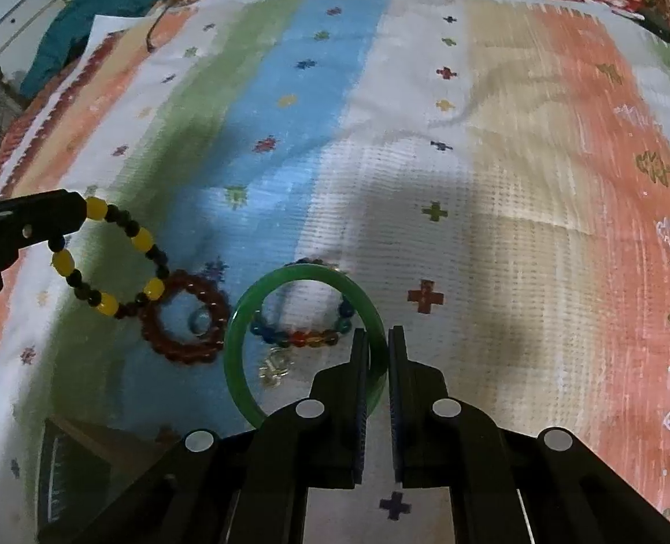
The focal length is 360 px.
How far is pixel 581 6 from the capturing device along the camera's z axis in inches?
12.45

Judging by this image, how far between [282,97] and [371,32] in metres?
0.136

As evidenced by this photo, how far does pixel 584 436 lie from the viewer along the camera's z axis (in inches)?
5.58

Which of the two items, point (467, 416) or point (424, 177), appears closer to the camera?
point (467, 416)

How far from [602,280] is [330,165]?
0.199 meters

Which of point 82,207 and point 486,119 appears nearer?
point 82,207

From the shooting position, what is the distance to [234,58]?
13.74 inches

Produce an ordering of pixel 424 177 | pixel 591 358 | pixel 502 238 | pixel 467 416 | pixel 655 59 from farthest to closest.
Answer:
pixel 655 59 > pixel 424 177 > pixel 502 238 > pixel 591 358 > pixel 467 416

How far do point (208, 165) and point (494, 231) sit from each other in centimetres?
22.6

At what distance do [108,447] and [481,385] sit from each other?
0.805 ft

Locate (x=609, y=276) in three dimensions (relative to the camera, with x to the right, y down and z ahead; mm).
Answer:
(168, 5, 173)

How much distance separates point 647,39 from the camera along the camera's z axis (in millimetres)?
271

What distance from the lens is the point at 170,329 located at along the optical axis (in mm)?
219

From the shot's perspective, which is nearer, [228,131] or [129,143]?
[228,131]

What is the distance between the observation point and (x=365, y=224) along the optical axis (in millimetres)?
219

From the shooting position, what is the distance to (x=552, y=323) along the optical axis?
170mm

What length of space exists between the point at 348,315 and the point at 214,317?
0.086 metres

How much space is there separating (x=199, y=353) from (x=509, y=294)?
0.617ft

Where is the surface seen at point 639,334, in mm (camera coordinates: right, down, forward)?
(181, 41, 155)

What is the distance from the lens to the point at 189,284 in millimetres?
230

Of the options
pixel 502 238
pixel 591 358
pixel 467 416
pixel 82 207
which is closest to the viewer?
pixel 467 416

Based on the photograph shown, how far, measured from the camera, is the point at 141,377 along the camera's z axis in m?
0.208

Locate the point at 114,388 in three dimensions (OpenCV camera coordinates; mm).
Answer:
(-158, 82, 207)
